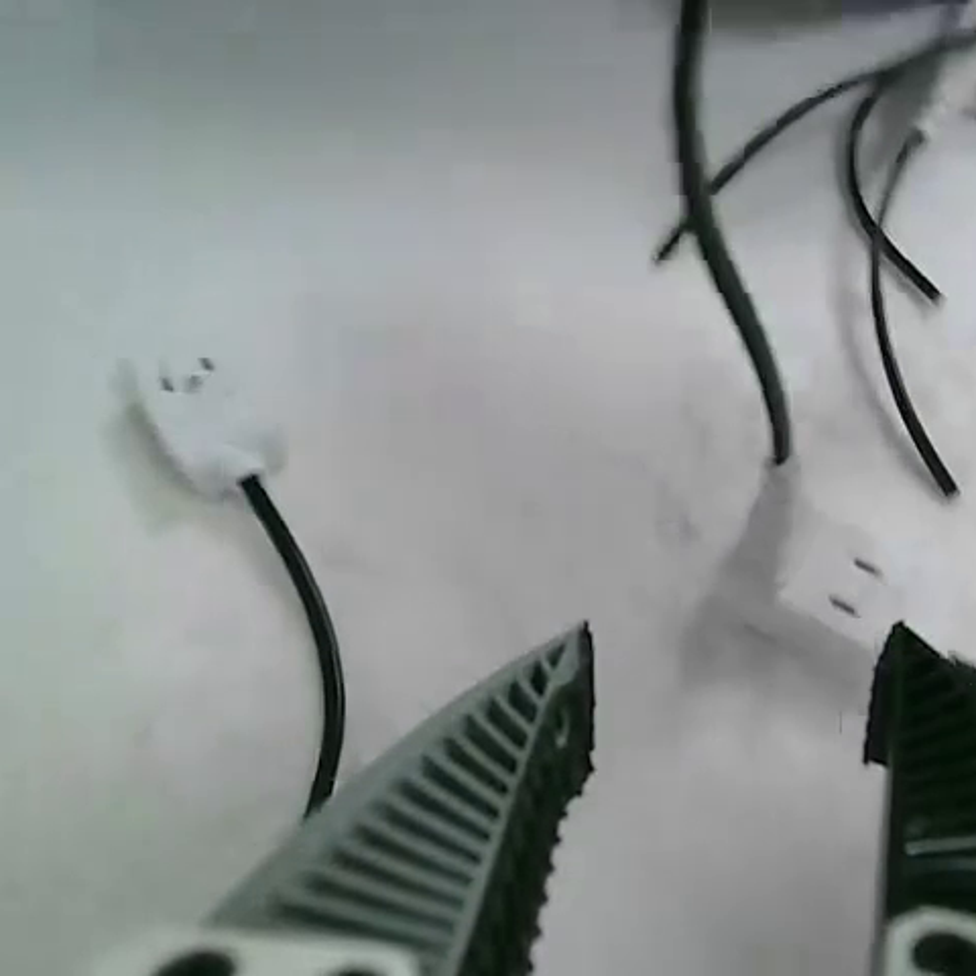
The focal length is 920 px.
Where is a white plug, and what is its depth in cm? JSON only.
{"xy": [210, 432], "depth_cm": 24.6}
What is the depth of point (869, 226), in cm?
26.9
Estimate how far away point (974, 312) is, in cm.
25.8
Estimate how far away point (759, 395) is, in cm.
25.1
